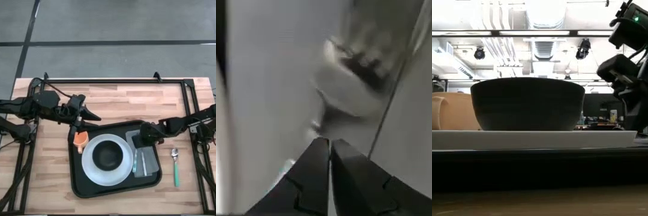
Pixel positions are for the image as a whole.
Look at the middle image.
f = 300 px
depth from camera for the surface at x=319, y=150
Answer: It's roughly 0.094m from the lens.
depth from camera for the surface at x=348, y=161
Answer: It's roughly 0.086m from the lens.
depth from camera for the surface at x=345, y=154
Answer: It's roughly 0.091m from the lens.
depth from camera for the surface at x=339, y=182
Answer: It's roughly 0.091m from the lens.
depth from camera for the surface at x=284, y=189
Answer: It's roughly 0.068m from the lens.
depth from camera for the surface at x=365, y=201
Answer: It's roughly 0.067m from the lens.
